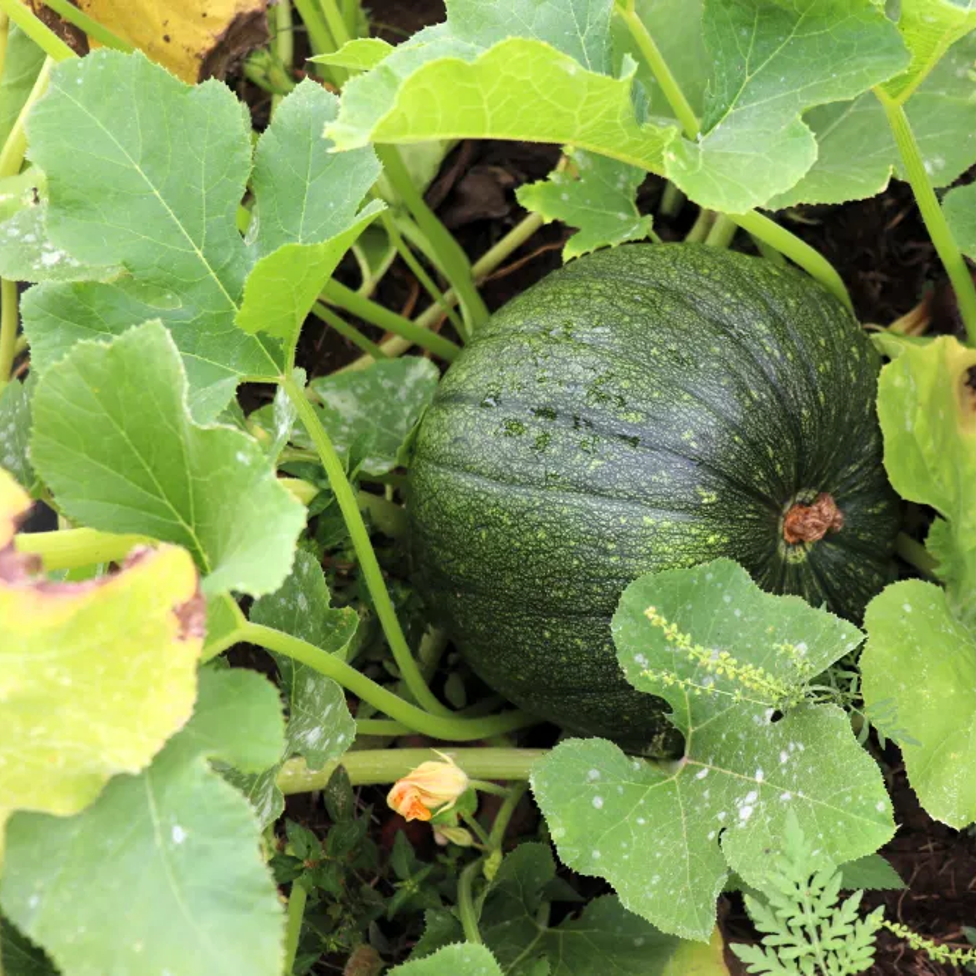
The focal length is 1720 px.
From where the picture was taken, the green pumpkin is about 34.9 inches away.
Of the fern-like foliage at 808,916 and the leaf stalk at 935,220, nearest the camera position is the fern-like foliage.
